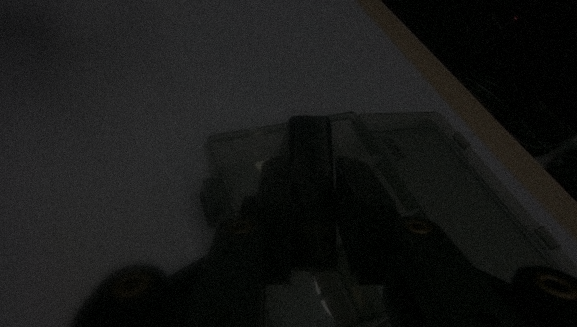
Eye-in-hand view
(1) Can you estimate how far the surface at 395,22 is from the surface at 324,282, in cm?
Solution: 46.1 cm.
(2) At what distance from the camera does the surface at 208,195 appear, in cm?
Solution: 19.4 cm.
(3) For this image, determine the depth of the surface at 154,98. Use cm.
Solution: 26.6 cm.
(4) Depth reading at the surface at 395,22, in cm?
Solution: 49.7 cm.
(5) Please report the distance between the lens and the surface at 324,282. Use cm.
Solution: 20.6 cm.
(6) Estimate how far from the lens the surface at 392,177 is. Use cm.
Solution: 22.8 cm.
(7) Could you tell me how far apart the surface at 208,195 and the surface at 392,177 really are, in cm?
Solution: 13.7 cm.
